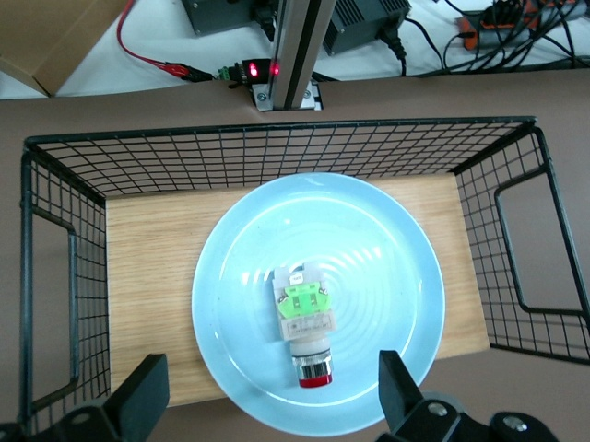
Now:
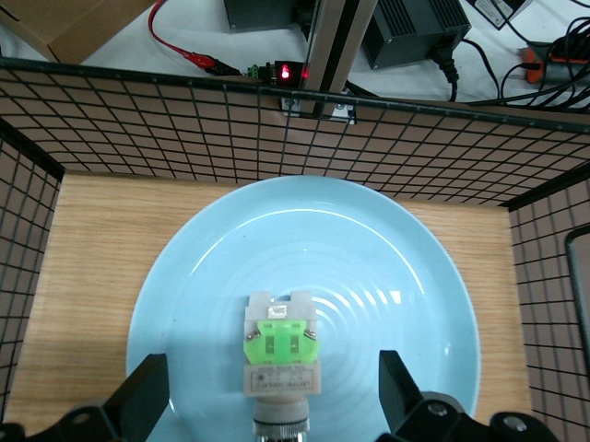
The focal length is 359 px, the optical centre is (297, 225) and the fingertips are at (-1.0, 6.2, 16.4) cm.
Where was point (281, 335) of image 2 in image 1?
[303, 295]
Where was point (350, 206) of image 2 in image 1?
[335, 191]
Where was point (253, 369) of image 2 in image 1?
[287, 321]
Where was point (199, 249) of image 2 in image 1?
[227, 243]
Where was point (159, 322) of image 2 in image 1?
[209, 302]
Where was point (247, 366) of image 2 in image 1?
[283, 320]
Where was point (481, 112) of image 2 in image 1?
[422, 118]
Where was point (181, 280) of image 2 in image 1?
[218, 268]
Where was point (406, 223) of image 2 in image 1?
[379, 199]
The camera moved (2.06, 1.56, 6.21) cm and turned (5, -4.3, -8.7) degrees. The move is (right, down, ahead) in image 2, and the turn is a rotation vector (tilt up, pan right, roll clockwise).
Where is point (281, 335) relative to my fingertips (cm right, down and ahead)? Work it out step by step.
In image 1: (303, 295)
Lens distortion: small
Corrected for the turn = (303, 295) rotated by (-5, 4.3, 8.7) degrees = (317, 331)
Parallax in x = 317 − 281 = 36 px
Pixels from centre = 317 − 297 = 20 px
Depth = (focal length × move right − pixels from centre × move ahead) / parallax = (359 × 2.06 − 20 × 6.21) / 36 = (739.54 − 124.2) / 36 = 615.34 / 36 = 17.1 cm
Right of the camera = (x − centre x) × depth / focal length = (281 − 297) × 17.1 / 359 = -0.8 cm
Down from the camera = (y − centre y) × depth / focal length = (335 − 225) × 17.1 / 359 = 5.2 cm
Offset = (right, down, depth) − fingertips = (-0.8, 5.2, 17.1) − (-1.0, 6.2, 16.4) = (0.2, -1.0, 0.7) cm
Between the fingers? maybe
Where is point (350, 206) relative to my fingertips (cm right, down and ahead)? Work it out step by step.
In image 1: (335, 191)
Lens distortion: small
Corrected for the turn = (335, 191) rotated by (-5, 4.3, 8.7) degrees = (365, 230)
Parallax in y = 230 − 206 = 24 px
Pixels from centre = 230 − 225 = 5 px
Depth = (focal length × move down − pixels from centre × move ahead) / parallax = (359 × 1.56 − 5 × 6.21) / 24 = (560.04 − 31.05) / 24 = 528.99 / 24 = 22.0 cm
Right of the camera = (x − centre x) × depth / focal length = (350 − 297) × 22.0 / 359 = 3.2 cm
Down from the camera = (y − centre y) × depth / focal length = (206 − 225) × 22.0 / 359 = -1.2 cm
Offset = (right, down, depth) − fingertips = (3.2, -1.2, 22.0) − (-1.0, 6.2, 16.4) = (4.2, -7.4, 5.6) cm
Between the fingers? no
